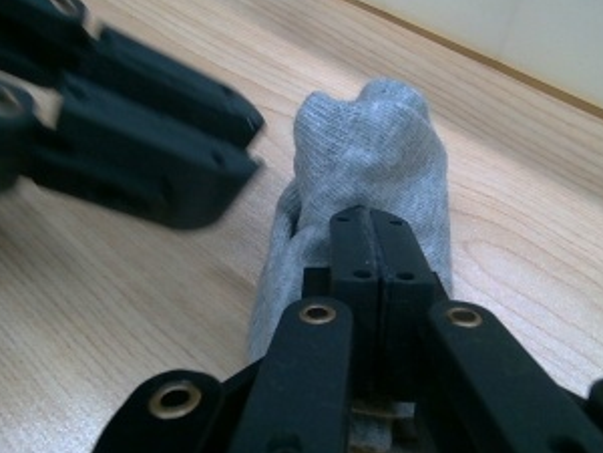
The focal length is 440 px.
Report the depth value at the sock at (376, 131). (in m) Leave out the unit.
0.085

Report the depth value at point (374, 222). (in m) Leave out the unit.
0.085

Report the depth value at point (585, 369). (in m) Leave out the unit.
0.110

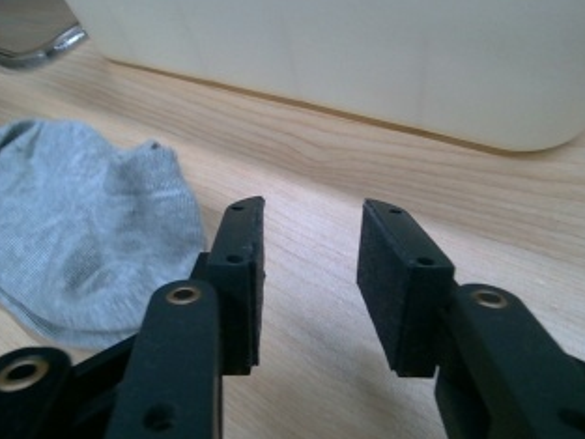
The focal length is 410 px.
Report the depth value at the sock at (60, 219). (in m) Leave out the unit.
0.165

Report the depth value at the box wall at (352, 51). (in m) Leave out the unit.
0.155

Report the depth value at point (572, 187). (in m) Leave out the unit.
0.146

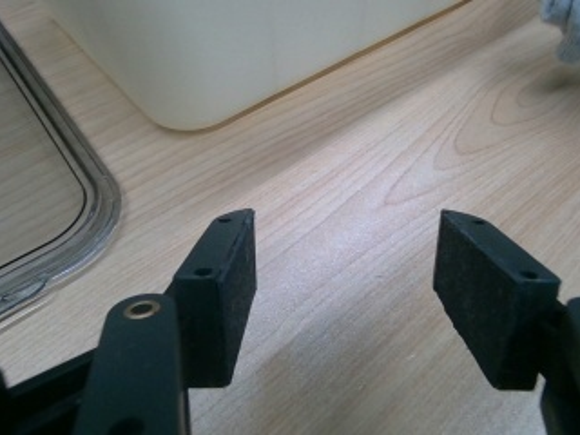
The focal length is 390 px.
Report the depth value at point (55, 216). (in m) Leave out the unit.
0.155

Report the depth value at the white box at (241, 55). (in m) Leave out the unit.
0.165

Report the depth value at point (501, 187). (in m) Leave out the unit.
0.157

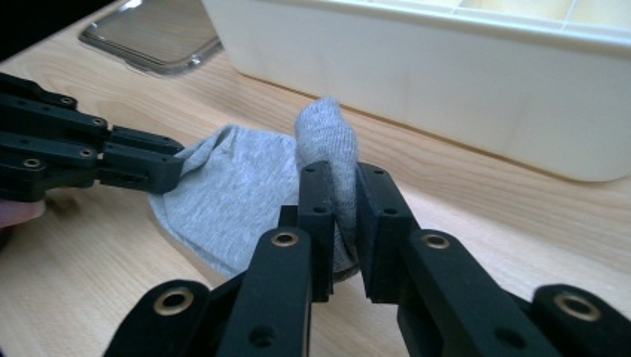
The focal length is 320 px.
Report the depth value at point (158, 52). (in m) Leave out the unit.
0.317

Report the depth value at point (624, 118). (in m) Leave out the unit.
0.127

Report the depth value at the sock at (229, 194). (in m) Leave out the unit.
0.181

